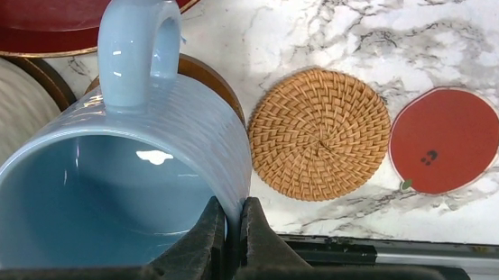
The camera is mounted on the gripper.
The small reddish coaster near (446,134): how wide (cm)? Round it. 8
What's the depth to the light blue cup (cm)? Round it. 18
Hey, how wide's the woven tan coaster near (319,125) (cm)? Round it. 10
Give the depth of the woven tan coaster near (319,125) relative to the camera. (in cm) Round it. 24
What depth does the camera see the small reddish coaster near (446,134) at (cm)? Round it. 25
